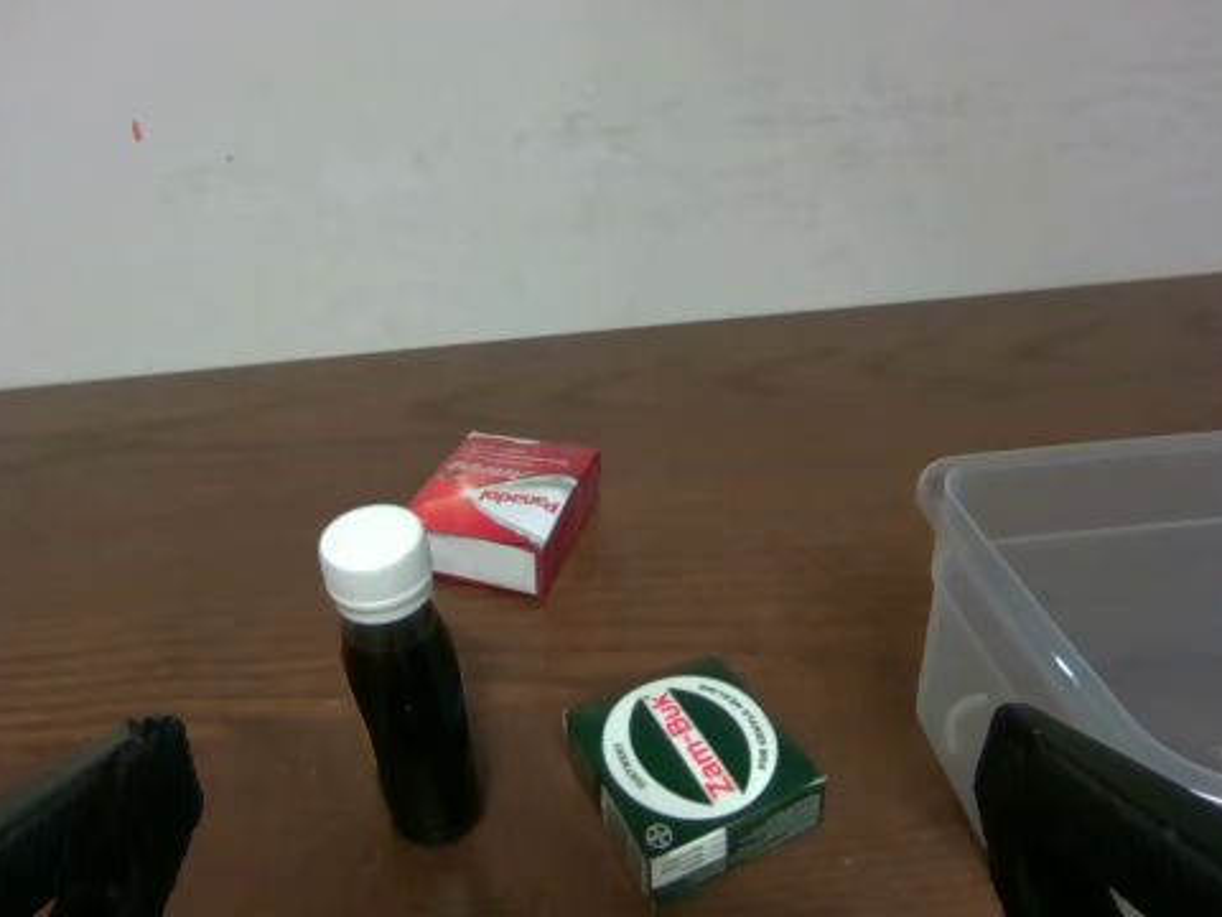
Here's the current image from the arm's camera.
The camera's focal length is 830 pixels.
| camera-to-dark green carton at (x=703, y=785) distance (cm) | 25 |
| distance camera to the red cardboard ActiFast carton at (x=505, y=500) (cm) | 38 |
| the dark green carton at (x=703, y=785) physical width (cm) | 6 |
